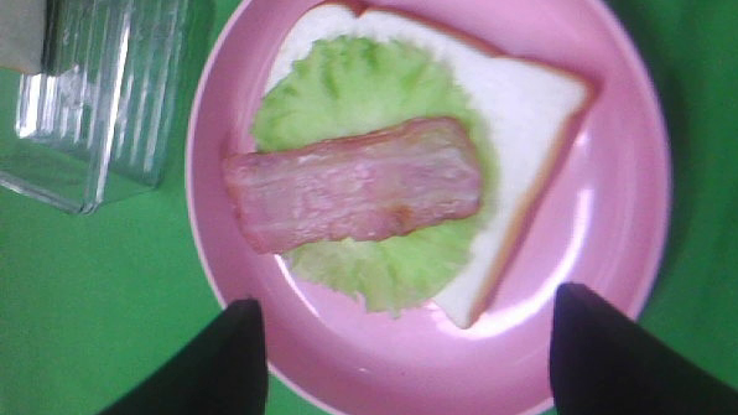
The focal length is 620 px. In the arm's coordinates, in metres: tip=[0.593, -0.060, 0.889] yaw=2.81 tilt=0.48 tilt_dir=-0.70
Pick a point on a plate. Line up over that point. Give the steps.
Plate: at (416, 377)
Going straight down, the gripper lands at: (534, 199)
Gap right in the picture ≈ -0.049 m
Gap up in the picture ≈ -0.088 m
Picture right, in the arm's axes = (cos(yaw), sin(yaw)) = (cos(2.81), sin(2.81)) = (-0.946, 0.326)
Picture up, in the arm's axes = (-sin(yaw), cos(yaw)) = (-0.326, -0.946)
Move = gap right * picture right + gap up * picture up = -0.049 * (-0.946, 0.326) + (-0.088) * (-0.326, -0.946) = (0.075, 0.067) m
Target = tip + move = (0.593, -0.060) + (0.075, 0.067) = (0.668, 0.007) m
Length of the move = sqrt(0.075^2 + 0.067^2) = 0.101 m
Lined up already (within 0.02 m)? 0.101 >= 0.02, so no
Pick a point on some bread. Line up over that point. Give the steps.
Bread: at (526, 99)
Going straight down, the gripper lands at: (534, 199)
Gap right in the picture ≈ -0.005 m
Gap up in the picture ≈ 0.036 m
Picture right, in the arm's axes = (cos(yaw), sin(yaw)) = (cos(2.81), sin(2.81)) = (-0.946, 0.326)
Picture up, in the arm's axes = (-sin(yaw), cos(yaw)) = (-0.326, -0.946)
Move = gap right * picture right + gap up * picture up = -0.005 * (-0.946, 0.326) + 0.036 * (-0.326, -0.946) = (-0.007, -0.036) m
Target = tip + move = (0.593, -0.060) + (-0.007, -0.036) = (0.586, -0.096) m
Length of the move = sqrt((-0.007)^2 + (-0.036)^2) = 0.037 m
Lined up already (within 0.02 m)? 0.037 >= 0.02, so no
